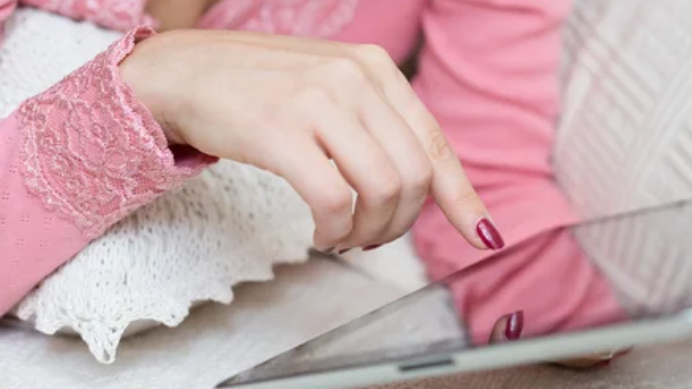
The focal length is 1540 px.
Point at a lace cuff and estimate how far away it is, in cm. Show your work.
Location: (98, 146)
Endpoints: (76, 70), (117, 220)
Apparent size = √((117 − 76)² + (220 − 70)²) = 156 px
True size ≈ 6.7 cm
Distance = focal length × true size ÷ apparent size = 1540 × 6.7 ÷ 156 = 66.1 cm
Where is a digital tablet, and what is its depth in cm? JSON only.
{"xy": [634, 268], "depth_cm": 59.5}
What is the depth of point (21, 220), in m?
0.684
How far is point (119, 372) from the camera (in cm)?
69.1
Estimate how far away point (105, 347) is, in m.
0.671
